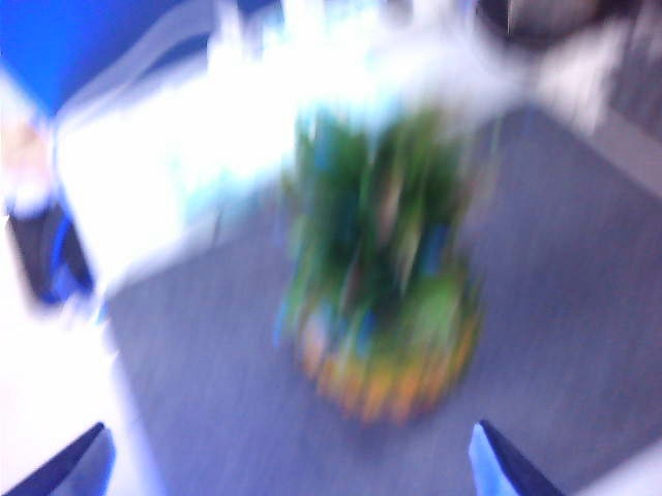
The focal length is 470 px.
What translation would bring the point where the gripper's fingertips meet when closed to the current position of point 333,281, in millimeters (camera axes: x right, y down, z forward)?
(7, -22, 113)

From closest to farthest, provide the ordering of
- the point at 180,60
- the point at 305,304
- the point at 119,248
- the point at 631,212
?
the point at 305,304, the point at 631,212, the point at 119,248, the point at 180,60

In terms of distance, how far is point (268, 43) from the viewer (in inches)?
19.62

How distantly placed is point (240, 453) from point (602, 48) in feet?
1.441

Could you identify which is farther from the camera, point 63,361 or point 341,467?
point 63,361

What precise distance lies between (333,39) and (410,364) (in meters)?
0.374

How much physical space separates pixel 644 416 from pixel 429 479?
0.407ft

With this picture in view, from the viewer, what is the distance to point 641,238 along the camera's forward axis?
316 mm

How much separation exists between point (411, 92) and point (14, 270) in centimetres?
40.0

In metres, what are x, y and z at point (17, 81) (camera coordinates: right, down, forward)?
(-0.314, -0.163, 0.462)

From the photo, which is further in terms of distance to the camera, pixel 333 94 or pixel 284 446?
pixel 333 94

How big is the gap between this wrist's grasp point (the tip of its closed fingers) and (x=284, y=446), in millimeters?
206

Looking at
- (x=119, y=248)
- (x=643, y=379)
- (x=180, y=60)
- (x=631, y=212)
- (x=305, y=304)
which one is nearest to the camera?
(x=305, y=304)

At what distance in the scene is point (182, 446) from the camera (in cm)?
29.1

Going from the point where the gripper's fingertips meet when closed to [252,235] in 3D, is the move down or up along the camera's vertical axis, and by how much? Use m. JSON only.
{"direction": "up", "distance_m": 0.046}

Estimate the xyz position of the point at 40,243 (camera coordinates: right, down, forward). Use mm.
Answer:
(-263, -3, 420)

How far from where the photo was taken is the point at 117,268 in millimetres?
388

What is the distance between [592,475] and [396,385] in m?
0.115

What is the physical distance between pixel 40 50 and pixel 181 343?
338mm

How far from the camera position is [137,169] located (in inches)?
18.25

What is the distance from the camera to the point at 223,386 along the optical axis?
1.007 ft

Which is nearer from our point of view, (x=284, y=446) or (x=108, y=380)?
(x=284, y=446)

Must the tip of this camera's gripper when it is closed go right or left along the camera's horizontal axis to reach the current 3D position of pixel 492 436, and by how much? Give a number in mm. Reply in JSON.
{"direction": "right", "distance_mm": 38}

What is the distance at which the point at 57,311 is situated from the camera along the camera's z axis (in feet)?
1.242

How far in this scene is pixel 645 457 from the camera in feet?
0.893

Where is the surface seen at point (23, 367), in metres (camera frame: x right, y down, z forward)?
(-0.238, 0.092, 0.357)

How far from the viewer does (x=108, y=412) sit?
0.327 meters
